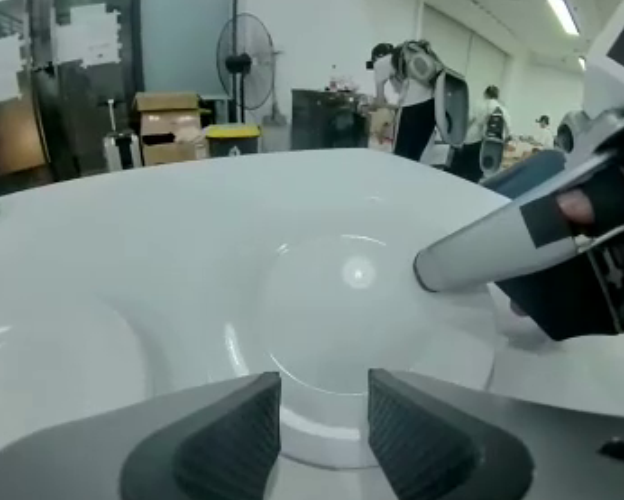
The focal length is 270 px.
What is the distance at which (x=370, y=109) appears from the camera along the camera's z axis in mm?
2243

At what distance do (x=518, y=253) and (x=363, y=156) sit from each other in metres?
0.453

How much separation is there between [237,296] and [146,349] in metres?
0.062

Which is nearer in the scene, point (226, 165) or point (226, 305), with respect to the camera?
point (226, 305)

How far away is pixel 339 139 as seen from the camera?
228.9cm

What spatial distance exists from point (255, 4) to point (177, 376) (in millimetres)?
2854

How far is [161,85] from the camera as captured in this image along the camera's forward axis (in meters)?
2.095

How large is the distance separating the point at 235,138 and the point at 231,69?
657 millimetres

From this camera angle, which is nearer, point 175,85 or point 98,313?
point 98,313

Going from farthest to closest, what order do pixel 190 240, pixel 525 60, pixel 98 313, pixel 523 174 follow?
pixel 525 60 > pixel 523 174 > pixel 190 240 > pixel 98 313

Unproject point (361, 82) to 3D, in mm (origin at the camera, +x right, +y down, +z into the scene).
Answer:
(562, -1923, 2767)

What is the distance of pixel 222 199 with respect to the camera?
30.1cm

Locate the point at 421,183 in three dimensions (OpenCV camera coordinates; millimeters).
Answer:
(169, -103, 395)

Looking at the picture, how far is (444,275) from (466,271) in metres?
0.011

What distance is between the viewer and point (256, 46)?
2.054 metres

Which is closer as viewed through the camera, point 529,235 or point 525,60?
point 529,235

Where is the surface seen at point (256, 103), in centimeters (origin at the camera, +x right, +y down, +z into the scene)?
(-51.9, -136.0, 231.5)

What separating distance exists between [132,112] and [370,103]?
2.177 metres

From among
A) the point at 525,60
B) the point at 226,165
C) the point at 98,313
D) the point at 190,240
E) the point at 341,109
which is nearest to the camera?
the point at 98,313

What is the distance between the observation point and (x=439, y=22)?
2892mm

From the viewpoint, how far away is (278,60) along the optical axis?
2.223 m

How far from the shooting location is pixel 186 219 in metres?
0.254

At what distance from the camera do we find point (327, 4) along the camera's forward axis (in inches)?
83.96
